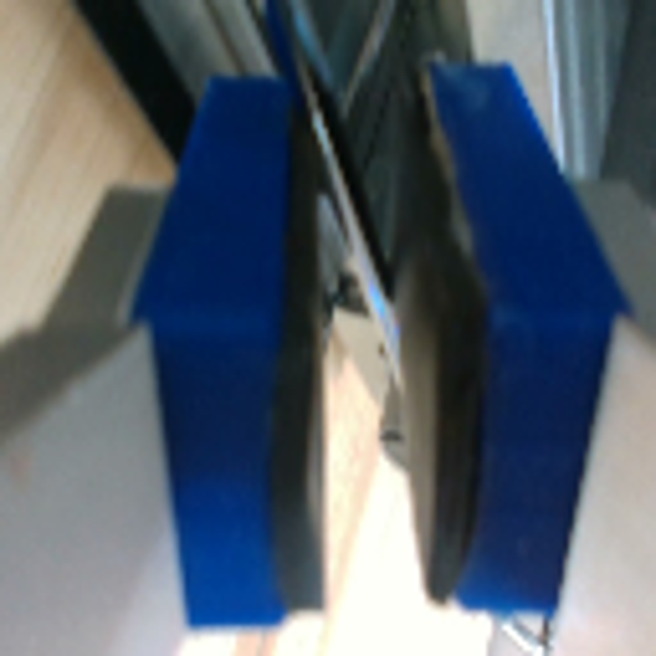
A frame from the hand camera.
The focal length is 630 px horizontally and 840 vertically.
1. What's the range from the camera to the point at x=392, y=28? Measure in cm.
23.4
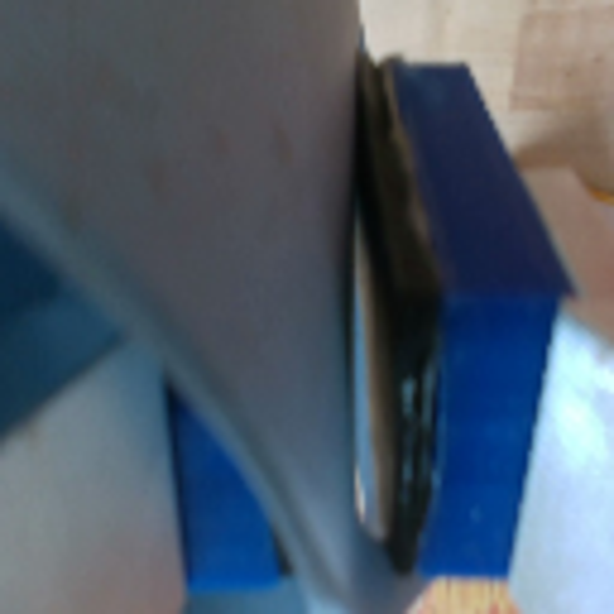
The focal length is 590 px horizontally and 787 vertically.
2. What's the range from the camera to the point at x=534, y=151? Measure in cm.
16.2
